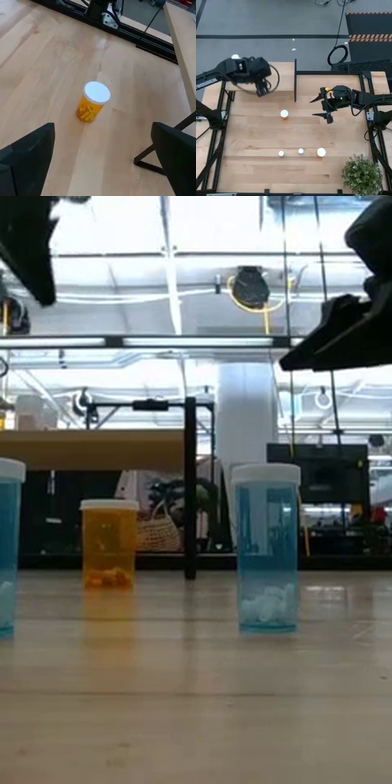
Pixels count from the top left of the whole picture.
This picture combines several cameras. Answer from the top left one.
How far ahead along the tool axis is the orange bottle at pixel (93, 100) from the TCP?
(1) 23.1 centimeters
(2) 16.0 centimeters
2
